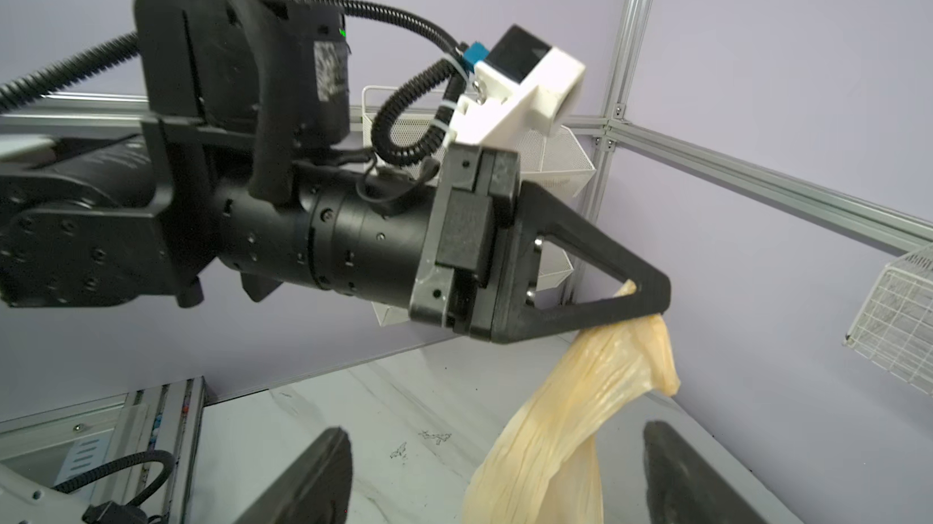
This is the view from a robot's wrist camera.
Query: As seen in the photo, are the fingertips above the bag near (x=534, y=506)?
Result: Yes.
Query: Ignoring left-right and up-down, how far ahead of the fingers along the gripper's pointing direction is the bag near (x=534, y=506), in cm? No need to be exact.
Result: Around 4 centimetres.
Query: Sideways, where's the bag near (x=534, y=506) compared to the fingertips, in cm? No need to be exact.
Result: 2 centimetres right.
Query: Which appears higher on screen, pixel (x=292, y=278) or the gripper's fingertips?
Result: Pixel (x=292, y=278).
